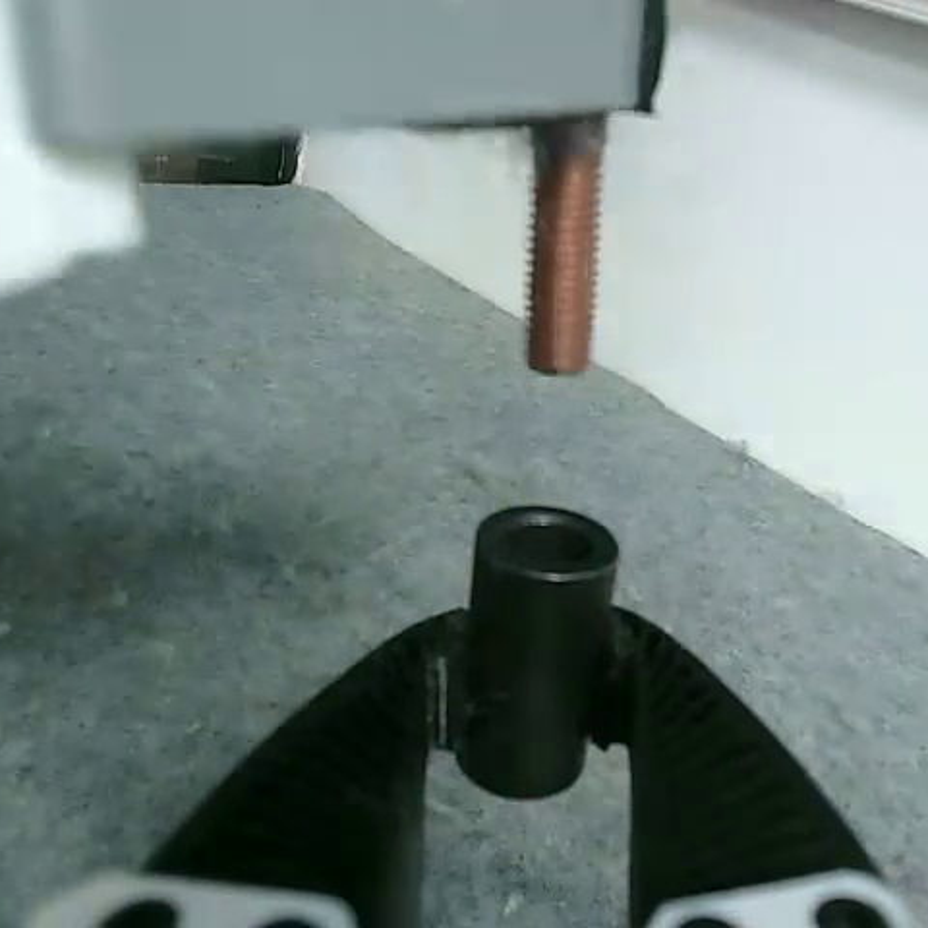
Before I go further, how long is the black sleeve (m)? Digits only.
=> 0.040
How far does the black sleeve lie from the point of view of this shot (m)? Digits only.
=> 0.111
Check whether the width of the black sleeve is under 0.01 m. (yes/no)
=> no
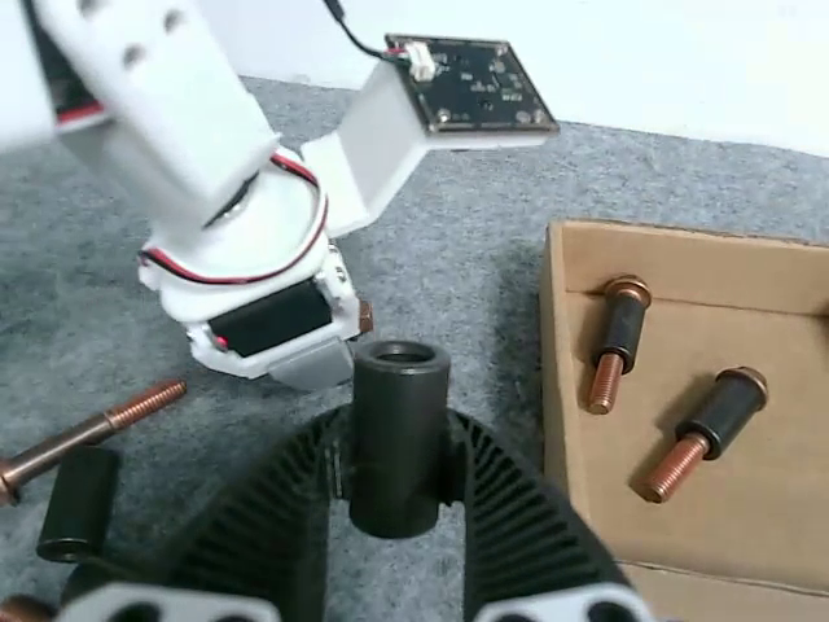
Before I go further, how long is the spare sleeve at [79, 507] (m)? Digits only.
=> 0.038
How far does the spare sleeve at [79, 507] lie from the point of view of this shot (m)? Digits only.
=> 0.187
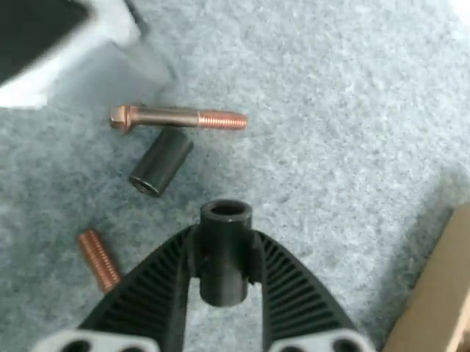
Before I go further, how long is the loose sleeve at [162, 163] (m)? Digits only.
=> 0.038
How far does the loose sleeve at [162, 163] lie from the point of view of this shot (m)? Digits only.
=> 0.162
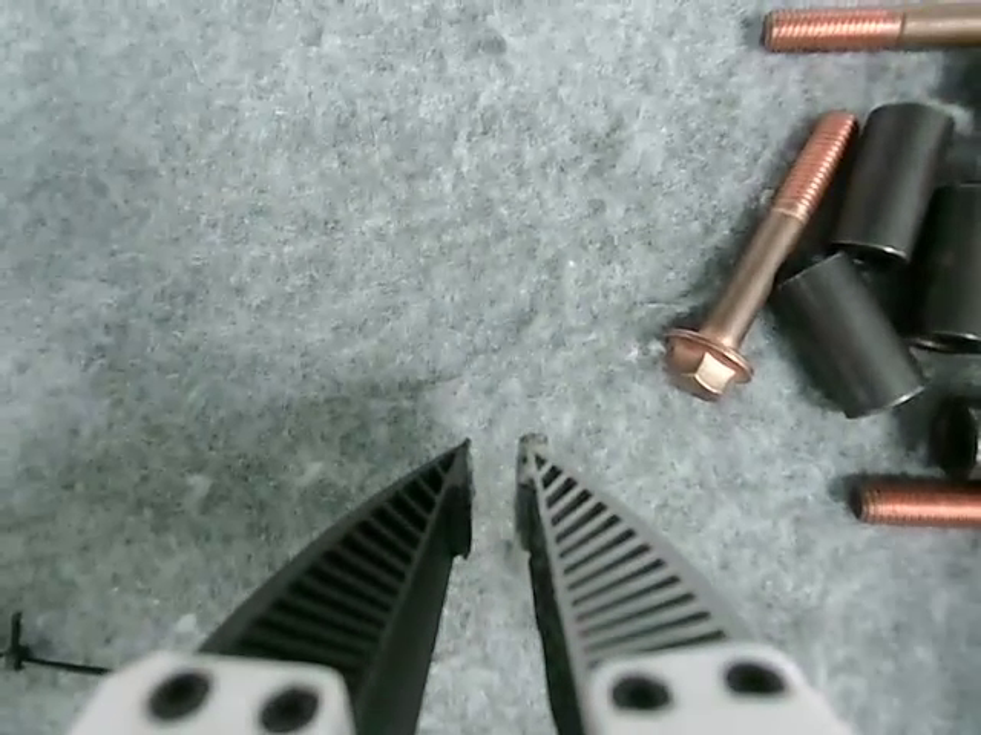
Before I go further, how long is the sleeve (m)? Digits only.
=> 0.034
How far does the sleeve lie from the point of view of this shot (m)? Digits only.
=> 0.148
